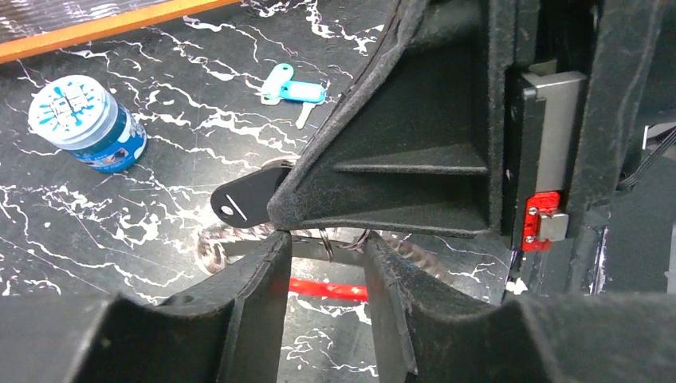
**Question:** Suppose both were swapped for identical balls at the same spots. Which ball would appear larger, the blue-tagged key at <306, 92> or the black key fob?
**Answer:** the black key fob

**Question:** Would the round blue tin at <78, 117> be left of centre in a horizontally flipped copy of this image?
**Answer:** no

